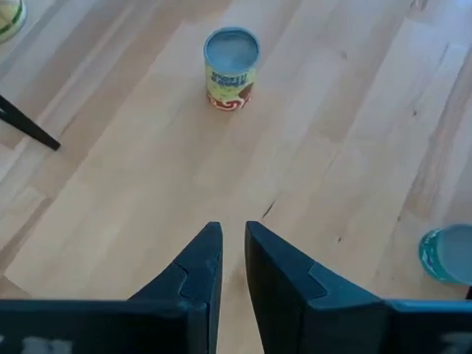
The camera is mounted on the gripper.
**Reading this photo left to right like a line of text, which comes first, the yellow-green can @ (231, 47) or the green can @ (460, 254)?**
the yellow-green can

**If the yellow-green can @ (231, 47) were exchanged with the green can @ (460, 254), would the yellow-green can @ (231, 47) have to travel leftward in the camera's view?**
no

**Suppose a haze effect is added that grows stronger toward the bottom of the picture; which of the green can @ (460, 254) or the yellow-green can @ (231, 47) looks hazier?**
the green can

